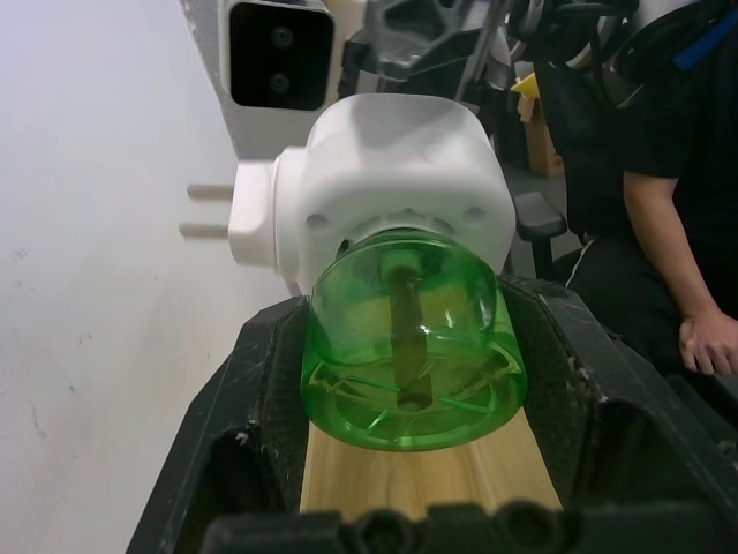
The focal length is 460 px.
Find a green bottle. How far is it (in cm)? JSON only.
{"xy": [413, 364], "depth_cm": 8.2}
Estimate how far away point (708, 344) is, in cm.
82.9
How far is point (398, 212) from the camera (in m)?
0.106
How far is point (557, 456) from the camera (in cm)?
7.4
